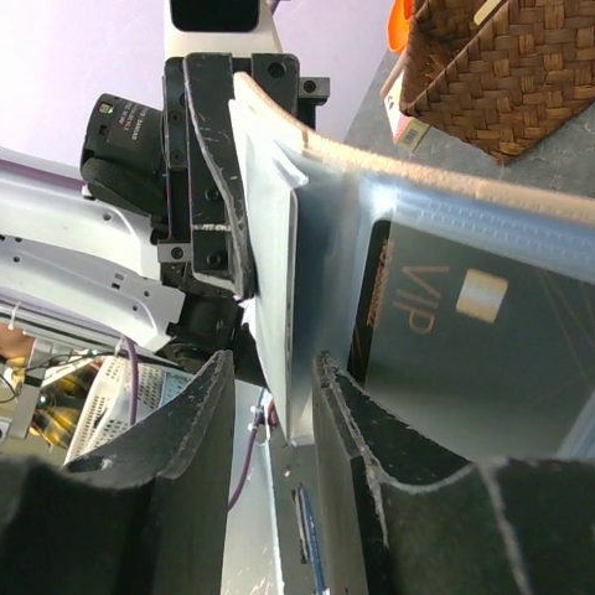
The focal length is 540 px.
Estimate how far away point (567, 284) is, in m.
0.102
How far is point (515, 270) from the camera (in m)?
0.105
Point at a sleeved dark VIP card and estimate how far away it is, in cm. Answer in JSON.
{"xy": [487, 341], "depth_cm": 11.5}
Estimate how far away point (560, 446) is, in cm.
11.9
